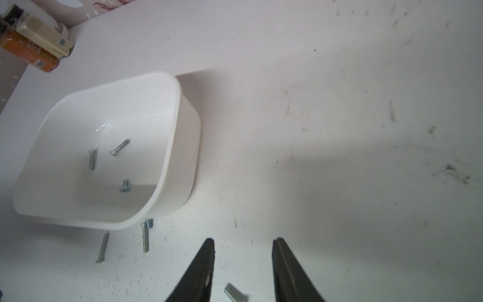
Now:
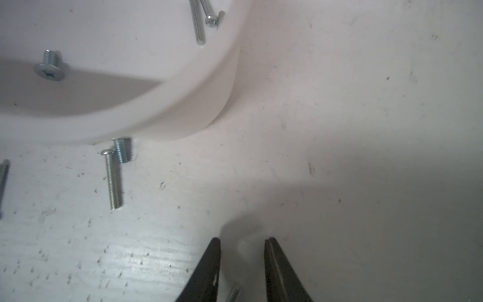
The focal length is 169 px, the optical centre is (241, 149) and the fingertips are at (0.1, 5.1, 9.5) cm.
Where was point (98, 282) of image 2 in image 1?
[138, 293]
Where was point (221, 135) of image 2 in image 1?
[191, 208]
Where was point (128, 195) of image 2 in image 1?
[151, 245]
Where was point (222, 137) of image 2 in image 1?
[192, 209]
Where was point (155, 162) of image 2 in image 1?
[162, 227]
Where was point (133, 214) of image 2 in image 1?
[153, 255]
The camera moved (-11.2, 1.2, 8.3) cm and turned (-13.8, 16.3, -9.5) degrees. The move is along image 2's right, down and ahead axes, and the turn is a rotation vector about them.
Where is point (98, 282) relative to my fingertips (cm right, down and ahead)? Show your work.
Match in image 1: (138, 293)
Lens distortion: small, but non-square pixels can throw off triangulation
Depth by eye: about 9.7 cm
Right of the camera: about -8.2 cm
Down from the camera: about 7.1 cm
From the fingertips = (right, down, depth) - fingertips = (-8.2, 7.1, 9.7) - (0.1, 5.1, 9.5) = (-8.3, 2.0, 0.2) cm
Would the fingertips close on that exact spot? no
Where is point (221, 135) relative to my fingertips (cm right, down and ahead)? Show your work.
Match in image 1: (191, 208)
Lens distortion: small
Without the rotation = (191, 208) rotated by (13.8, -16.3, 9.5) degrees = (130, 156)
Shift in x = 130 - 221 = -91 px
Pixels from centre = 130 - 241 = -111 px
Depth = (focal length * move right - pixels from centre * move ahead) / shift = (169 * (-11.2) - (-111) * 8.3) / (-91) = (-1892.8 - (-921.3)) / (-91) = -971.5 / (-91) = 10.7 cm
Right of the camera = (x - centre x) * depth / focal length = (221 - 241) * 10.7 / 169 = -1.3 cm
Down from the camera = (y - centre y) * depth / focal length = (135 - 149) * 10.7 / 169 = -0.9 cm
From the fingertips = (right, down, depth) - fingertips = (-1.3, -0.9, 10.7) - (0.1, 5.1, 9.5) = (-1.4, -6.0, 1.2) cm
Would the fingertips close on that exact spot? no
